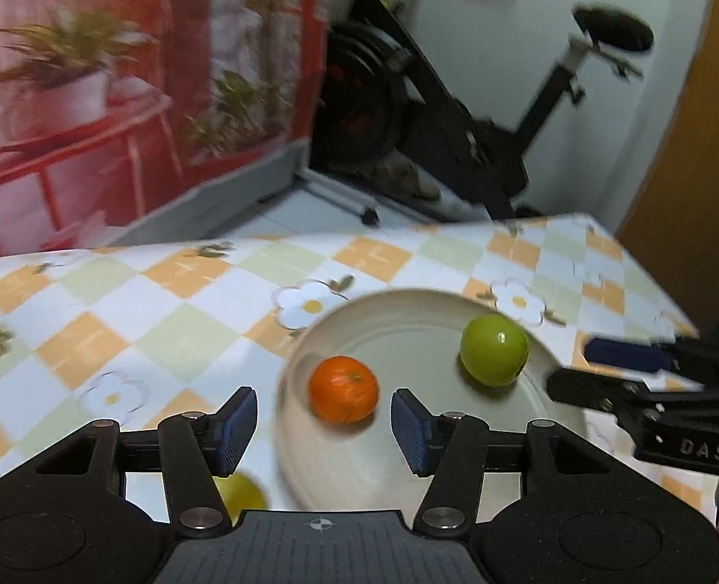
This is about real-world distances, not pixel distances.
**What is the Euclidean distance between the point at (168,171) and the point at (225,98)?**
approx 0.216 m

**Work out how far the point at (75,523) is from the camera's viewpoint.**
Close to 0.047 m.

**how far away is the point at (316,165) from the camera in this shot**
The depth is 1.346 m.

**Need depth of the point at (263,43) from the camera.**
Roughly 0.834 m from the viewpoint.

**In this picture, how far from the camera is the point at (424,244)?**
That's 0.396 m.

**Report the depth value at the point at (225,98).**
Roughly 0.837 m from the viewpoint.

